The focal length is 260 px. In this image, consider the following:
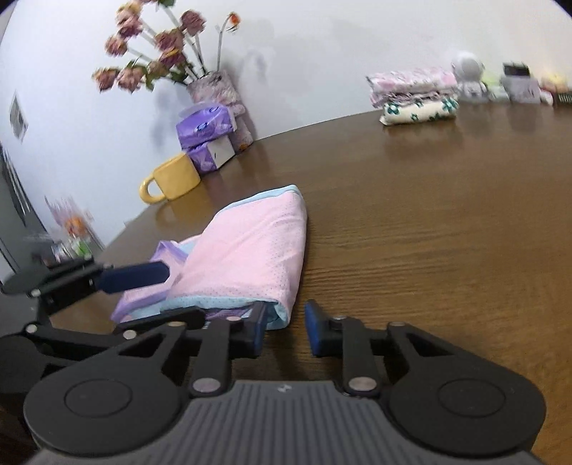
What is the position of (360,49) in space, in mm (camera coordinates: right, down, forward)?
(197, -499, 543)

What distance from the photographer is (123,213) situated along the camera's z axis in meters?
1.257

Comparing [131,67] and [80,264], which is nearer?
[80,264]

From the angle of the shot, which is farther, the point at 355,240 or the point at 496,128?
the point at 496,128

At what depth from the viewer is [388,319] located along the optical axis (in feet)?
0.493

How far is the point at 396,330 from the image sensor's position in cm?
8.4

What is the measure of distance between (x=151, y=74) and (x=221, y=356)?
770 mm

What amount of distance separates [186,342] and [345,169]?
1.073 ft

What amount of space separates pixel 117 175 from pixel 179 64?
2.579 ft

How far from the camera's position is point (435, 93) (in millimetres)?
385

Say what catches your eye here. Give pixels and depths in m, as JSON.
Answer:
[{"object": "brown table", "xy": [429, 233], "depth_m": 0.195}, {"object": "yellow mug", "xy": [175, 177], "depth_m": 0.543}]

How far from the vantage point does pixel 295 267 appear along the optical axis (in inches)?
7.09

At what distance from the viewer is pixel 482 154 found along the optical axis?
26.2cm

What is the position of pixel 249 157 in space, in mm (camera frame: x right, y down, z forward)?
(-84, -199, 610)

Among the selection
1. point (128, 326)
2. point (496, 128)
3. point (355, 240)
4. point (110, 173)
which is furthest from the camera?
point (110, 173)

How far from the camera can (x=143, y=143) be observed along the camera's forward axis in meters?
0.939

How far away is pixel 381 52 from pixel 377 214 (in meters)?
0.568

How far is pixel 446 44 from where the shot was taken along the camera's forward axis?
44.9 centimetres
